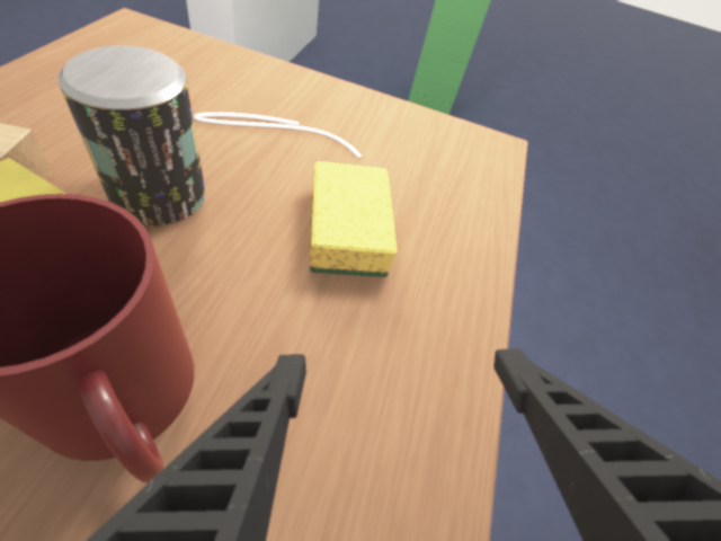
The mug seen at (65, 302) closer than 45 cm to the fingertips? Answer yes or no.
=> yes
I need to center on the can seen at (138, 130). Shift left or right?
=> left
Tell me how far the end effector's fingertips are from the sponge seen at (352, 221). (in cm)
=> 20.7
What move in the plane normal to the approach direction makes the tool tip face the spot at pixel (210, 160) head-on? (in cm)
=> left: 15.4 / up: 3.3
Can you see if the spot at pixel (56, 441) is left of the fingertips? Answer yes or no.
=> yes
By how much, and which way, is the spot at pixel (410, 232) off to the side of the gripper? (in cm)
=> right: 3.4
In the gripper's own coordinates, how far up or down is the can seen at (138, 130) from its approach axis? (in cm)
=> up: 6.3
How far does the hand have to reach forward to get level with the can seen at (138, 130)? (in cm)
=> 16.5
